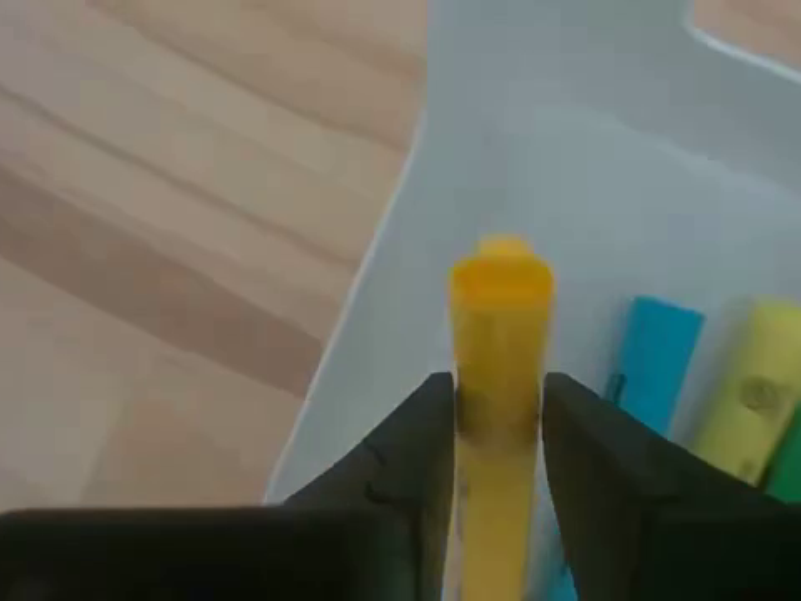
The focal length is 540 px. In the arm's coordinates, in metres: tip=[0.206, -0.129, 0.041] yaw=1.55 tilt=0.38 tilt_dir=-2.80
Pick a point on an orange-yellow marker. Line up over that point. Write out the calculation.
Orange-yellow marker: at (499, 361)
Spot straight below the gripper: (501, 395)
Gap right in the picture ≈ 0.001 m
Gap up in the picture ≈ 0.008 m
Picture right, in the arm's axes = (cos(yaw), sin(yaw)) = (cos(1.55), sin(1.55)) = (0.021, 1.000)
Picture up, in the arm's axes = (-sin(yaw), cos(yaw)) = (-1.000, 0.021)
Move = gap right × picture right + gap up × picture up = 0.001 × (0.021, 1.000) + 0.008 × (-1.000, 0.021) = (-0.008, 0.001) m
New position = tip + move = (0.206, -0.129) + (-0.008, 0.001) = (0.198, -0.128) m
Distance to move = √((-0.008)² + 0.001²) = 0.008 m
Lined up already (within 0.02 m)? 0.008 < 0.02, so yes
